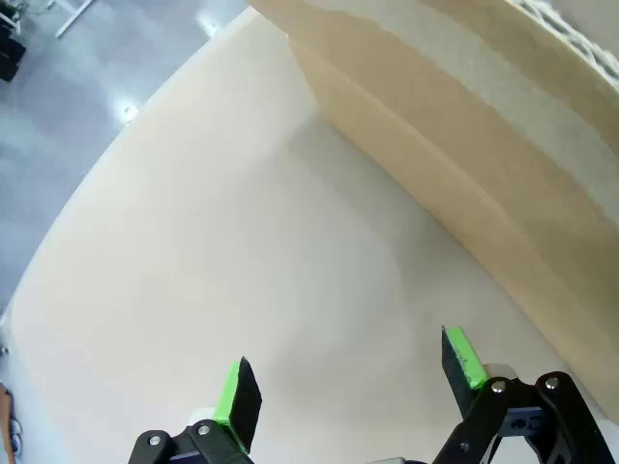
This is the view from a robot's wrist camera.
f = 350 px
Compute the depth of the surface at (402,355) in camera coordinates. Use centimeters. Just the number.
22.9
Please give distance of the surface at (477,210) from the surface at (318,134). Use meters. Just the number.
0.150
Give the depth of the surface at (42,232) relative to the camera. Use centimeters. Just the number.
154.9
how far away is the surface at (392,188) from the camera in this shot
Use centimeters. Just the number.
24.7
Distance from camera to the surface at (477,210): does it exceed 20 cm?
no
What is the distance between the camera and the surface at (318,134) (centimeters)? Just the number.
26.7
